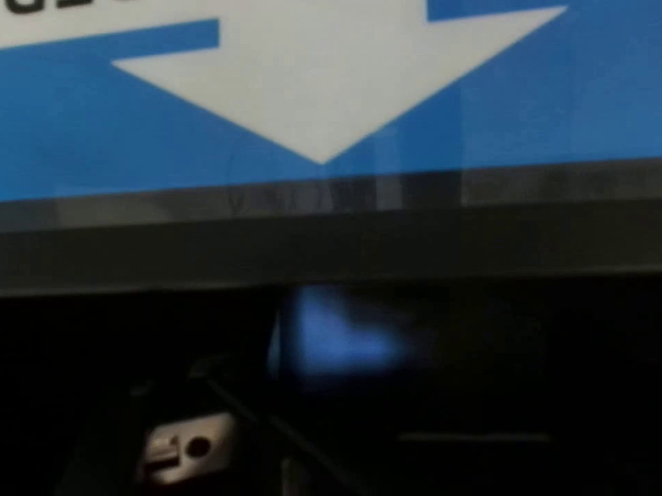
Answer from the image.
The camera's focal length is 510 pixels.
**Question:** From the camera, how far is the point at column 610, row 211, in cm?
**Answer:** Somewhere near 9.9 centimeters.

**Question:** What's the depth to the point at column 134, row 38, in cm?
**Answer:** I'd say 11.7 centimeters.

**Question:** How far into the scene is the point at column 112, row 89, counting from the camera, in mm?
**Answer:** The camera is 117 millimeters from the point at column 112, row 89.

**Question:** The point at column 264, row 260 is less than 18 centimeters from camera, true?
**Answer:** yes

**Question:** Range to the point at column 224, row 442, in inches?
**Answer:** Its depth is about 4.4 inches.

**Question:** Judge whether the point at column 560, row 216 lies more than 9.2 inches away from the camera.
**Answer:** no

